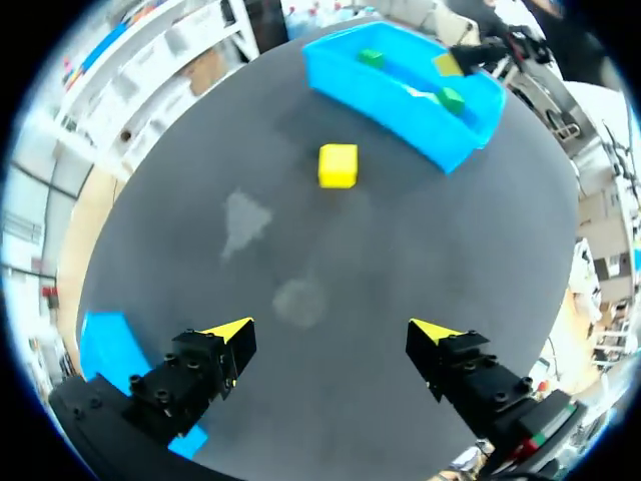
Question: Horizontal direction for moving the yellow cube at (339,157) to the green cube at (448,95)? (left/right)
(A) left
(B) right
Answer: B

Question: Does the yellow cube at (339,157) span less than 0.91 inches in width?
(A) Yes
(B) No
Answer: B

Question: How must the blue plastic bin at (377,92) translate in the camera frame (left/right, up/down, forward/back) to arrive where the yellow cube at (339,157) is?
(A) 2 inches to the left; 3 inches up; 0 inches forward
(B) 2 inches to the left; 3 inches down; 0 inches forward
(C) 2 inches to the right; 3 inches up; 0 inches forward
(D) 2 inches to the right; 3 inches down; 0 inches forward
Answer: B

